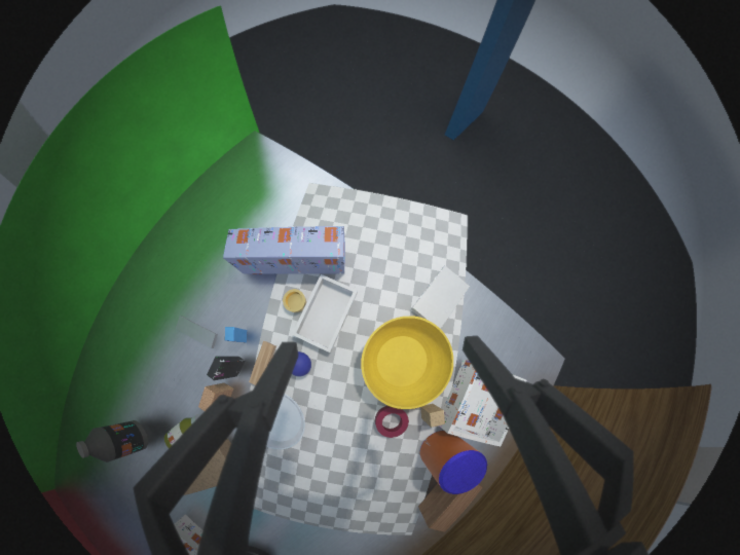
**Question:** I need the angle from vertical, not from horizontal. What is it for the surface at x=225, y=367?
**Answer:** 1°

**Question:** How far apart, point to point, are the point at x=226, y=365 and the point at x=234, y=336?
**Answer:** 4.8 cm

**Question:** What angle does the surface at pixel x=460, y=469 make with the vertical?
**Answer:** 90°

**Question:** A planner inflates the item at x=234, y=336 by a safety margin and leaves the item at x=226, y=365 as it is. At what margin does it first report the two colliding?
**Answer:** 2.5 cm

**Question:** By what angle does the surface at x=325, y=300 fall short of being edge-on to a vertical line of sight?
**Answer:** 90°

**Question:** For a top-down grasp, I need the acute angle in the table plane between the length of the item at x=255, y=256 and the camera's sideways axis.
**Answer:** 1°

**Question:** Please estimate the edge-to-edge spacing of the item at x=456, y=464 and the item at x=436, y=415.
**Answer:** 2.9 cm

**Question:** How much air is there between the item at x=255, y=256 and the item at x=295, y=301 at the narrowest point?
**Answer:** 3.1 cm

